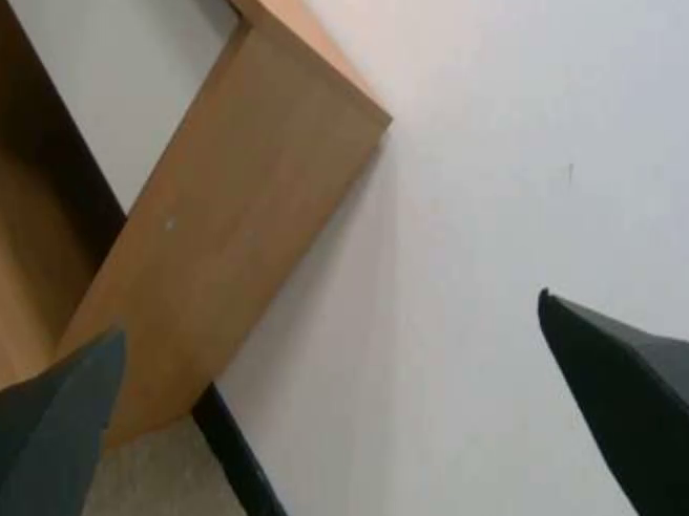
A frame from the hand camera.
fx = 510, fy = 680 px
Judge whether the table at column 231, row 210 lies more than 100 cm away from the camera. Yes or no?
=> no
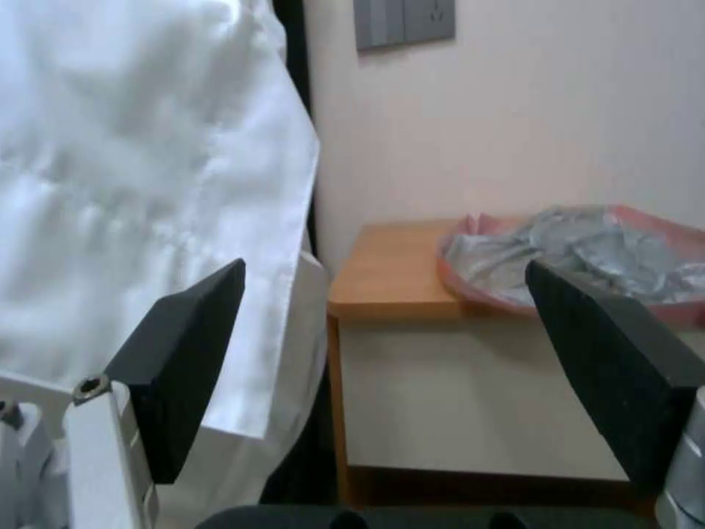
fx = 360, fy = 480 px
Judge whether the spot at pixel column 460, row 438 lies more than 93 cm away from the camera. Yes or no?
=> no
